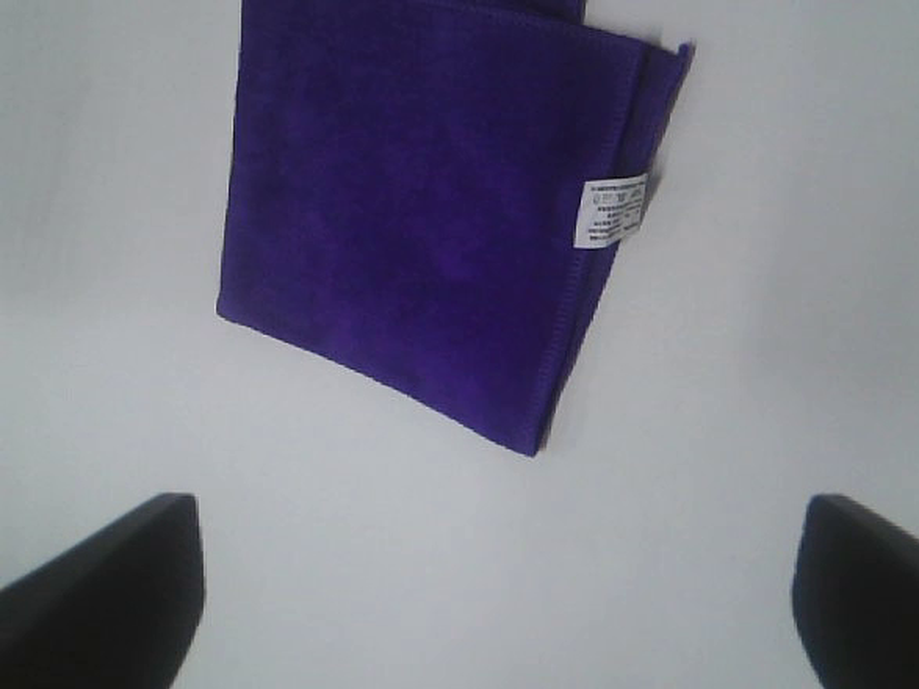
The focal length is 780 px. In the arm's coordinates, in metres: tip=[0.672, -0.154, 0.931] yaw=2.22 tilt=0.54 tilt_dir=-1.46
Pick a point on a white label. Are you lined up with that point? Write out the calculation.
White label: pixel (611, 212)
Where the gripper would land: (725, 389)
Gap right in the image ≈ -0.040 m
Gap up in the image ≈ 0.065 m
Image right, in the arm's axes = (cos(yaw), sin(yaw)) = (cos(2.22), sin(2.22)) = (-0.605, 0.797)
Image up, in the arm's axes = (-sin(yaw), cos(yaw)) = (-0.797, -0.605)
Move = gap right * image right + gap up * image up = -0.040 * (-0.605, 0.797) + 0.065 * (-0.797, -0.605) = (-0.028, -0.071) m
Target = tip + move = (0.672, -0.154) + (-0.028, -0.071) = (0.644, -0.225) m
Distance to move = sqrt((-0.028)^2 + (-0.071)^2) = 0.076 m
Lined up (within 0.02 m)? 0.076 >= 0.02, so no
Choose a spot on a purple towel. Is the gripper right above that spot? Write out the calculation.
Purple towel: pixel (418, 140)
Where the gripper would land: (725, 389)
Gap right in the image ≈ -0.125 m
Gap up in the image ≈ 0.098 m
Image right, in the arm's axes = (cos(yaw), sin(yaw)) = (cos(2.22), sin(2.22)) = (-0.605, 0.797)
Image up, in the arm's axes = (-sin(yaw), cos(yaw)) = (-0.797, -0.605)
Move = gap right * image right + gap up * image up = -0.125 * (-0.605, 0.797) + 0.098 * (-0.797, -0.605) = (-0.002, -0.159) m
Target = tip + move = (0.672, -0.154) + (-0.002, -0.159) = (0.670, -0.313) m
Distance to move = sqrt((-0.002)^2 + (-0.159)^2) = 0.159 m
Lined up (within 0.02 m)? 0.159 >= 0.02, so no
